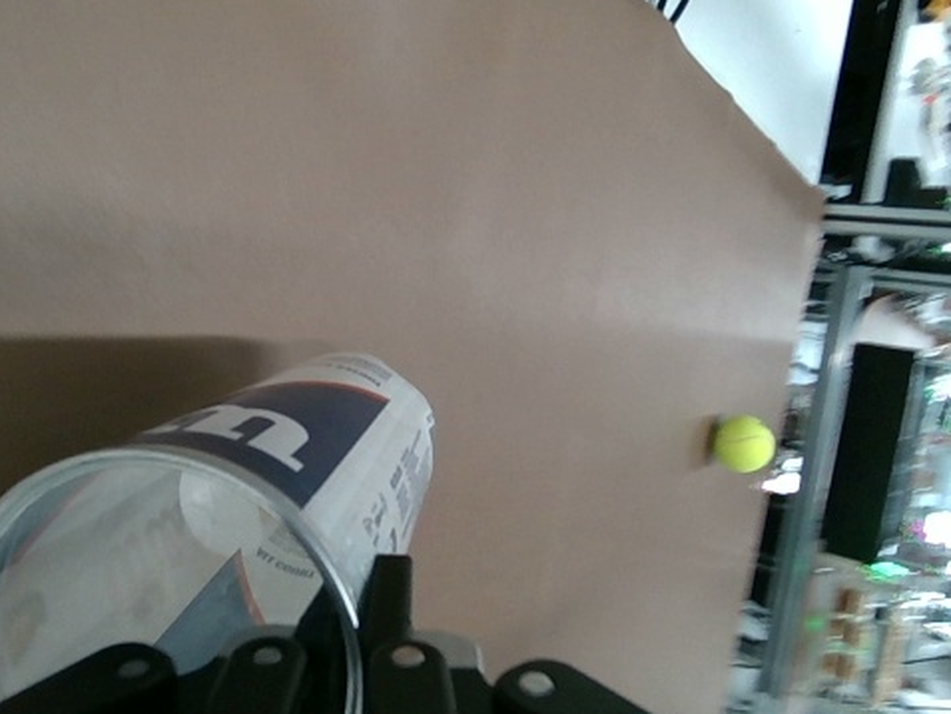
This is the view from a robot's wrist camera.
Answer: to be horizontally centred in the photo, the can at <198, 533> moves right.
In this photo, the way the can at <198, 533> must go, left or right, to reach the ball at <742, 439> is right.
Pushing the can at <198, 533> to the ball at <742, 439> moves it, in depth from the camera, farther
